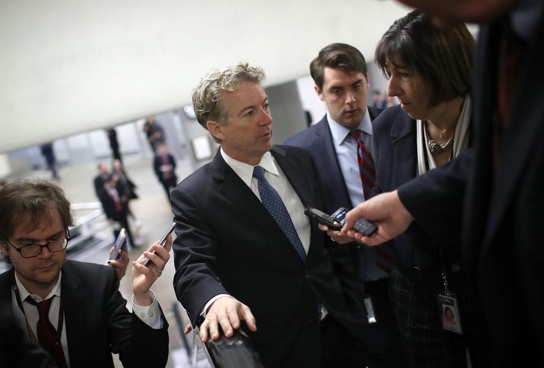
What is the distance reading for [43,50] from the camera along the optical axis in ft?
8.57

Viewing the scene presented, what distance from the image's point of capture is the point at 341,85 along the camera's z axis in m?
2.78

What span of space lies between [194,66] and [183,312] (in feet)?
9.14

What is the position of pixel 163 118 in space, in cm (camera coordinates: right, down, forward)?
(-408, -245, 1641)

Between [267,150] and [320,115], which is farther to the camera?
[320,115]

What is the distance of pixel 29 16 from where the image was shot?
2549 millimetres

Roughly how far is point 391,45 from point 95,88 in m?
1.91

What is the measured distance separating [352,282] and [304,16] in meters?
1.89

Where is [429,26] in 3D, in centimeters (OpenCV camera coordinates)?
(56, -56, 156)

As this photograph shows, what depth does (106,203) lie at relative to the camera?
27.4 ft

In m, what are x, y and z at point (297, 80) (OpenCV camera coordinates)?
(0.20, -0.82, 3.44)

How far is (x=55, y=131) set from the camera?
8.89 feet

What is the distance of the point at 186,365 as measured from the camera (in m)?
3.49

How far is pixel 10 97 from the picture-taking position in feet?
8.60

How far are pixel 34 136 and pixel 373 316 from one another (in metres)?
2.36

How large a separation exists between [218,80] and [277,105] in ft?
5.15

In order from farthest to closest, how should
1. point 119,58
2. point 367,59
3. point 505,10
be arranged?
point 367,59, point 119,58, point 505,10

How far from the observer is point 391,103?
271 inches

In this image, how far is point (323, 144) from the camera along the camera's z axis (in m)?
2.82

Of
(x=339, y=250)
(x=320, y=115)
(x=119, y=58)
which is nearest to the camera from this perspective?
(x=339, y=250)

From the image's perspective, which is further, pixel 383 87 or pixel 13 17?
pixel 383 87

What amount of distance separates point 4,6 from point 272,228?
204 centimetres

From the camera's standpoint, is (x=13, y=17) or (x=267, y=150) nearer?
(x=267, y=150)
